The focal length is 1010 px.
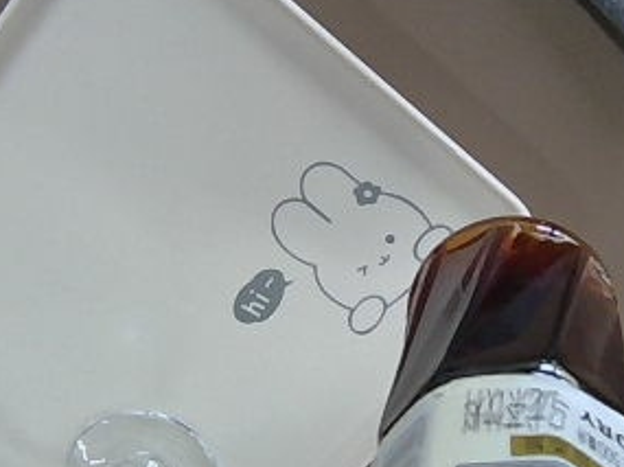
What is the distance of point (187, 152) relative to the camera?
0.406 m

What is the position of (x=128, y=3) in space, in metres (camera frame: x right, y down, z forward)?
(-0.068, -0.086, 0.391)

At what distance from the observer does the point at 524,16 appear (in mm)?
370

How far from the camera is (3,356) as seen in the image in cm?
45.0

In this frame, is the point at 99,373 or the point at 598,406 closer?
the point at 598,406

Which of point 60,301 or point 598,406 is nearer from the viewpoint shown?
point 598,406

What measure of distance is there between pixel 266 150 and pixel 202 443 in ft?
0.448

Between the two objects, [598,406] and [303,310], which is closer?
[598,406]

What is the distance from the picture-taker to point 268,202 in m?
0.408

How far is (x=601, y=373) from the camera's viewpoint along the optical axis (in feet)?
0.659

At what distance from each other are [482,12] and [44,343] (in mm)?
230

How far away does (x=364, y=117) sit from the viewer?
0.389m

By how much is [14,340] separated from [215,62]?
15.3cm

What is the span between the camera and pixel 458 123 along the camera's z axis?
0.386m

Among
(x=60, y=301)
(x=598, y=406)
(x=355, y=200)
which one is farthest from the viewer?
(x=60, y=301)

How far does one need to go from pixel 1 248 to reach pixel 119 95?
0.281 ft

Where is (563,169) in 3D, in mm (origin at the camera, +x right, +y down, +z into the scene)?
(97, -25, 385)

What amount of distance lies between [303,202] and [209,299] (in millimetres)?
59

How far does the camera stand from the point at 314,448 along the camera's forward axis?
1.444ft

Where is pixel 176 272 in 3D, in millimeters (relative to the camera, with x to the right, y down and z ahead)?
(-55, 16, 424)

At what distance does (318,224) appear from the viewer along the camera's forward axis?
0.407 m

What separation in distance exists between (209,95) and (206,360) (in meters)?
0.114

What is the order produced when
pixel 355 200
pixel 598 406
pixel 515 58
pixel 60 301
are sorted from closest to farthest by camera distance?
pixel 598 406
pixel 515 58
pixel 355 200
pixel 60 301
